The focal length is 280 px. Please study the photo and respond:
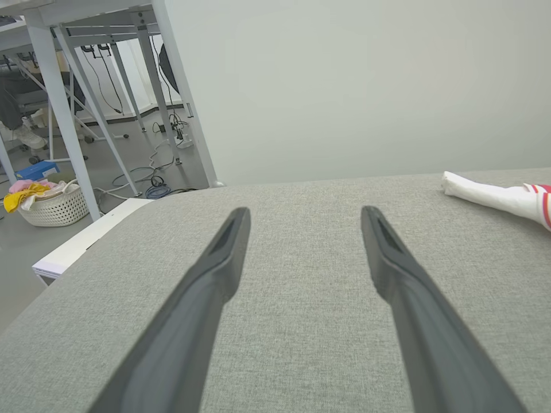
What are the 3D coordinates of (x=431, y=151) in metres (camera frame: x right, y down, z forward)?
(0.354, -0.126, 0.607)

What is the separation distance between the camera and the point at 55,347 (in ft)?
0.849

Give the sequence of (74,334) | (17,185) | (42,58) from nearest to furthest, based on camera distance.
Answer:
1. (74,334)
2. (42,58)
3. (17,185)

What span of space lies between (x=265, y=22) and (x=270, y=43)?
39mm

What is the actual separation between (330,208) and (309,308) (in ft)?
0.493

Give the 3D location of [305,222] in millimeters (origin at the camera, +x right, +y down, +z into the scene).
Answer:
(36, 19, 335)

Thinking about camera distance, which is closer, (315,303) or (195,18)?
(315,303)

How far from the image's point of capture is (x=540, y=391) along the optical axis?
0.503ft

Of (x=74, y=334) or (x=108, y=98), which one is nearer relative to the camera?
(x=74, y=334)

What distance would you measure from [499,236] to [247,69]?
54.0cm

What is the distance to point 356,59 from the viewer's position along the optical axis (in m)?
0.535

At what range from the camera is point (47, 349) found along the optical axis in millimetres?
259

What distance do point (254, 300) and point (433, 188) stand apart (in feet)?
0.891

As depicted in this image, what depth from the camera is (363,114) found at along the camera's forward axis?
59.3 cm

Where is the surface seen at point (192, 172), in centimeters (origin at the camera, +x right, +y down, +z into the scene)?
(-44.6, -18.7, 154.2)

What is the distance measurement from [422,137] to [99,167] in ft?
6.343

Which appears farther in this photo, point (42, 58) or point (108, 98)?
point (108, 98)

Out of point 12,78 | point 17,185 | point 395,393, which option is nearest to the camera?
point 395,393

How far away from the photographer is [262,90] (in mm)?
608

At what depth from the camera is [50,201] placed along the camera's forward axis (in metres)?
1.152

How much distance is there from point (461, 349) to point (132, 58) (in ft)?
10.415

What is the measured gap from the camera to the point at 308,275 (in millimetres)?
263

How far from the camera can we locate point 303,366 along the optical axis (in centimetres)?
19.7
